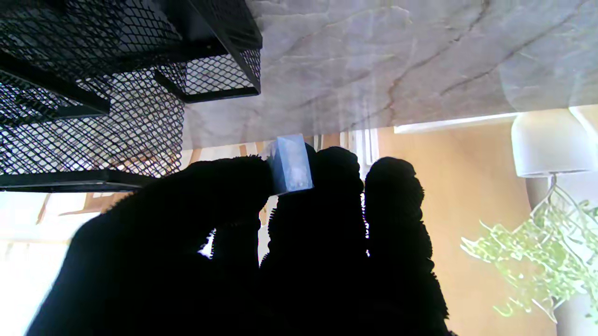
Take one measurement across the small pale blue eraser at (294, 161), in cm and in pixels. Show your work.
Real span ≈ 1.4 cm
Endpoints: (270, 167), (308, 159)
Apparent span = sqrt((308 - 270)^2 + (167 - 159)^2) = 39 px
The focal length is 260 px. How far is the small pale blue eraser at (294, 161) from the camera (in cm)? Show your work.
Distance = focal length * real span / apparent span = 260 * 1.4 / 39 = 9.3 cm
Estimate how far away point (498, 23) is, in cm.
15.4
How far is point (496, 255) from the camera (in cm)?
27.0
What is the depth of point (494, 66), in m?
0.202
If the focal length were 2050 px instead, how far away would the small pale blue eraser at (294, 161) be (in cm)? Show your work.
Distance = focal length * real span / apparent span = 2050 * 1.4 / 39 = 73.6 cm
